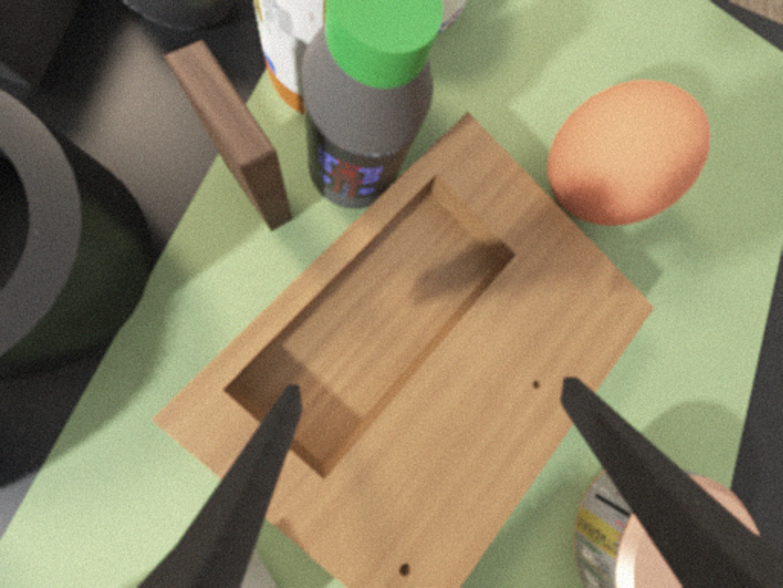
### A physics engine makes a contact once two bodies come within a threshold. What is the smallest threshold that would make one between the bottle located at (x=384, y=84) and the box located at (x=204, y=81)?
2 cm

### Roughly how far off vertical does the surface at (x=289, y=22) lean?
0 degrees

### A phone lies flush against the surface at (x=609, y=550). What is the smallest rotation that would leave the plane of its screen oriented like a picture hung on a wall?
0 degrees

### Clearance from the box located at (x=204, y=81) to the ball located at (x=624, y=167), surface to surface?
13 cm

